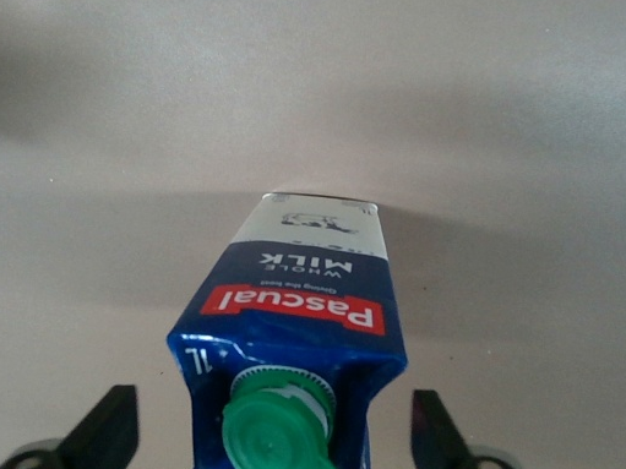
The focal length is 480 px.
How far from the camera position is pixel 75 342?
0.353 meters

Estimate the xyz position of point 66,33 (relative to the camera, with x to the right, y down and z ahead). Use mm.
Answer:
(-152, -124, 288)

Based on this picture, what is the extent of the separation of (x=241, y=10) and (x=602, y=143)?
0.759 ft

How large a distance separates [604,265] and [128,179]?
1.046 feet

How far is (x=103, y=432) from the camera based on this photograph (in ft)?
0.411

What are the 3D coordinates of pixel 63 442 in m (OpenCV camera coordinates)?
(-0.062, 0.052, 0.116)

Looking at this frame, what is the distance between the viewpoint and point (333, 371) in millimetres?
128

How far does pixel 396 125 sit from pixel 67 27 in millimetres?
210

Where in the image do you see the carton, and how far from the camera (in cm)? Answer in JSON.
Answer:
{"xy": [299, 305], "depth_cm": 14.6}

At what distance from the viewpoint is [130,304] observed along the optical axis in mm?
341

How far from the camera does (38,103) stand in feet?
0.990

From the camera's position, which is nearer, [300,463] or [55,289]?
[300,463]

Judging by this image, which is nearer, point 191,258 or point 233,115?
point 233,115

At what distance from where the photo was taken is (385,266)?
0.192 m

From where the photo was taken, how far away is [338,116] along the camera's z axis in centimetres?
29.4

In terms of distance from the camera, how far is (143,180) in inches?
12.31

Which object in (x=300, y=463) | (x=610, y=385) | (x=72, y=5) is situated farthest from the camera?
(x=610, y=385)

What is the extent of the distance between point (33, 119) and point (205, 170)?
0.117 metres
